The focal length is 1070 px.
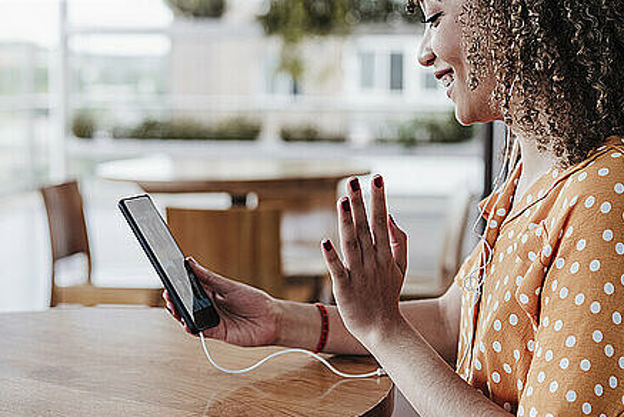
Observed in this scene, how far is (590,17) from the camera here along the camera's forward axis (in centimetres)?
118

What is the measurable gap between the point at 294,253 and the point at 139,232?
284 cm

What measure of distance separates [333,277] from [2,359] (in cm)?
62

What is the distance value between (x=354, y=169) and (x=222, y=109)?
270 centimetres

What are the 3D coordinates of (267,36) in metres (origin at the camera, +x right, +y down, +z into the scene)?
(-0.29, -1.13, 7.03)

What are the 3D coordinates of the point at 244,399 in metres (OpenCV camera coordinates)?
(-0.09, 0.25, 1.42)

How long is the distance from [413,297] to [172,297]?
7.14ft

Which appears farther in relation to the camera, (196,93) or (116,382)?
(196,93)

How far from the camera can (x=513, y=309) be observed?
1.24 meters

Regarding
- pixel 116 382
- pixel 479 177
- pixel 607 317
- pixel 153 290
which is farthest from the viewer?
pixel 479 177

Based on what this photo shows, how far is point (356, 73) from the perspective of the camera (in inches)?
287

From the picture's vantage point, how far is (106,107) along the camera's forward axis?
23.7 ft

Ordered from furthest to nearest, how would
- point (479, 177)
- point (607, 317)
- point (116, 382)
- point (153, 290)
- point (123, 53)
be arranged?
point (123, 53) > point (479, 177) > point (153, 290) > point (116, 382) > point (607, 317)

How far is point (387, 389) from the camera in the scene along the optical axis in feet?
4.84

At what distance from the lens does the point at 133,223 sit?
1513 millimetres

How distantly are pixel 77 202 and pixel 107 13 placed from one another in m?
4.35

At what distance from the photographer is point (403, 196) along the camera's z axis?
7.01 metres

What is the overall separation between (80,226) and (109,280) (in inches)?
108

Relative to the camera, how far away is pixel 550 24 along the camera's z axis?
1.21 metres

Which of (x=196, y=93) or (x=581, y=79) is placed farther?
(x=196, y=93)

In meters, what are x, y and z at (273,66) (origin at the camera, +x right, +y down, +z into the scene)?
(-0.27, -0.98, 7.36)

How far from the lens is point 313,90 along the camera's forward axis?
7239 mm

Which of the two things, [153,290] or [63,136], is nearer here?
[153,290]
